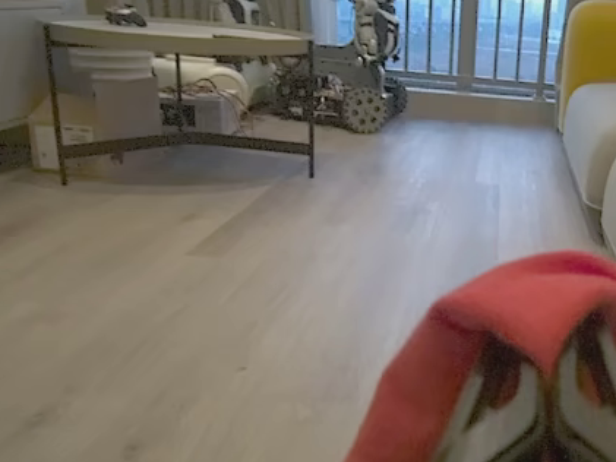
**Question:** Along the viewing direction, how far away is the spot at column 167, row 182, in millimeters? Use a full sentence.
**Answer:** Along the camera's viewing axis, the spot at column 167, row 182 is 2516 millimeters out.

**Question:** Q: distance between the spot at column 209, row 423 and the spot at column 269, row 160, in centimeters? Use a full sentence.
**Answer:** distance from the spot at column 209, row 423 to the spot at column 269, row 160 is roughly 170.6 centimeters

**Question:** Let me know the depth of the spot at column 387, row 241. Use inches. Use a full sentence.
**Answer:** From the viewpoint of this photo, the spot at column 387, row 241 is 77.0 inches away.

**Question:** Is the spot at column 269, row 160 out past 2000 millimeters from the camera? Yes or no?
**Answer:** yes

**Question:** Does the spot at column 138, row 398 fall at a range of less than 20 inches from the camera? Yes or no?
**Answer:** no

